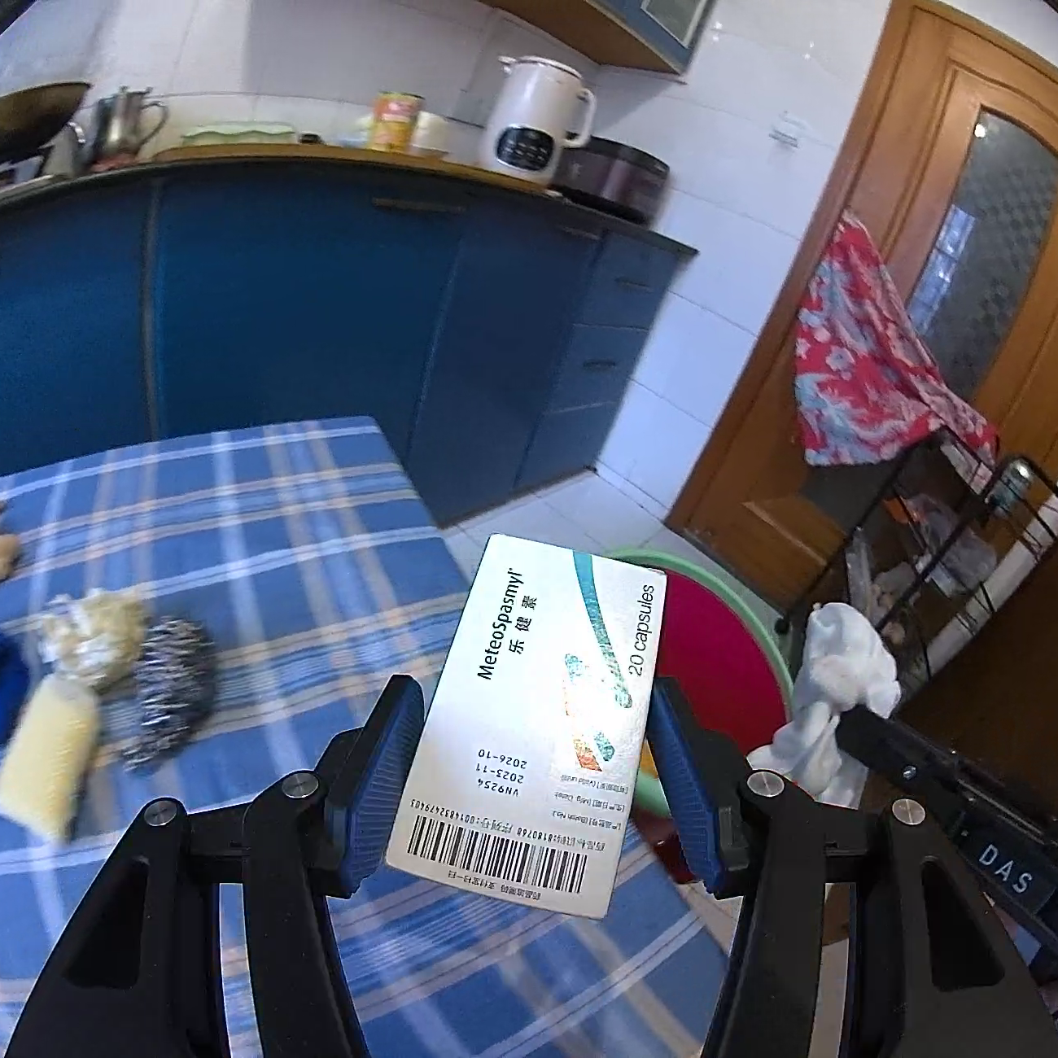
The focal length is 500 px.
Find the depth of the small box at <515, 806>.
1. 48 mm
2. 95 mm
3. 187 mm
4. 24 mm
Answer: 2.
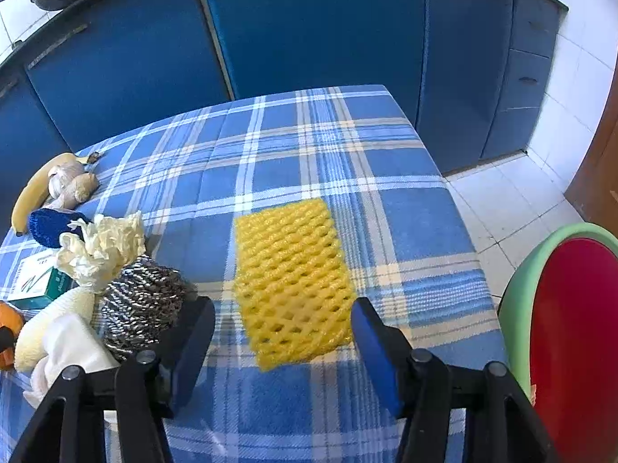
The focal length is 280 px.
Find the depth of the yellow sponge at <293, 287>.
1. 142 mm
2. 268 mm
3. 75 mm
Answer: 1.
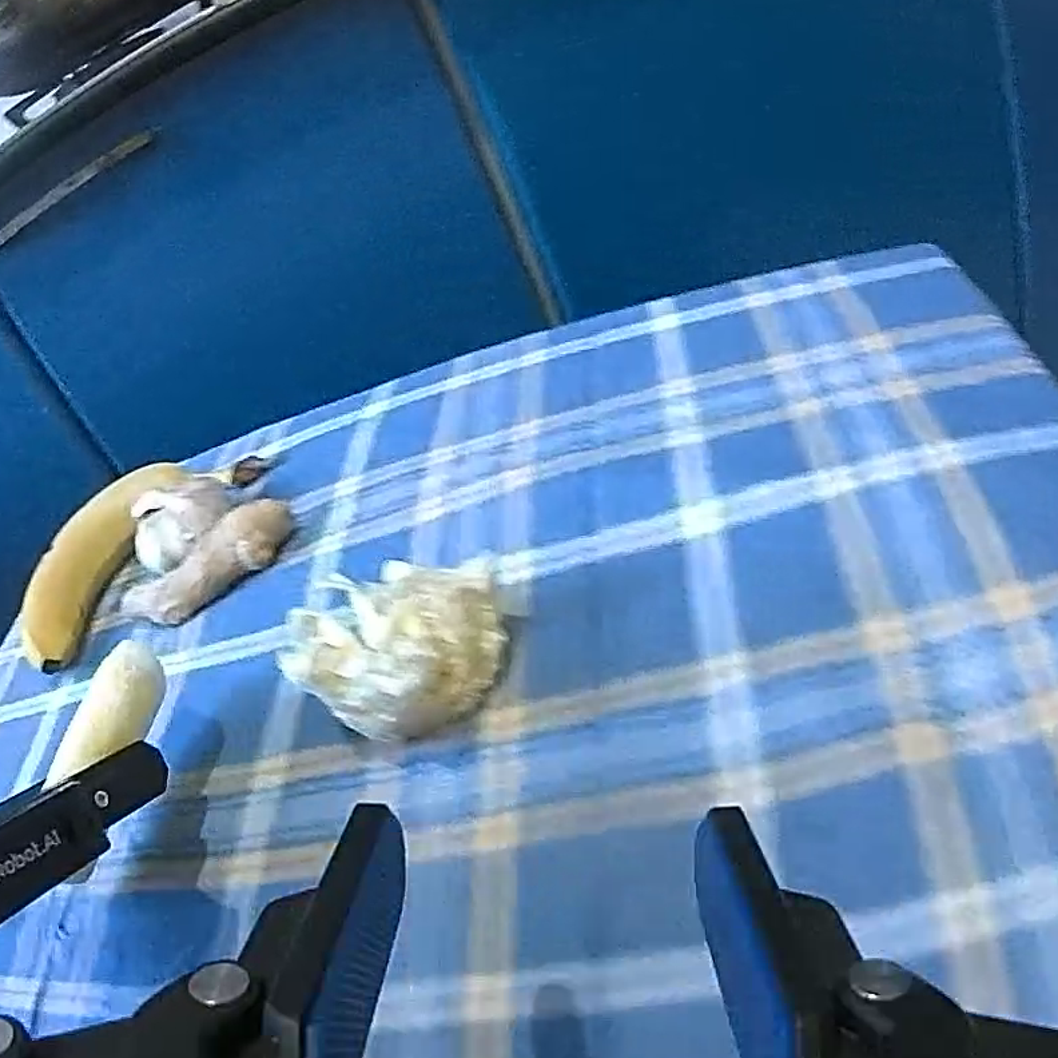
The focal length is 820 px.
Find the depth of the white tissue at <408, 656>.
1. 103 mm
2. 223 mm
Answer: 2.
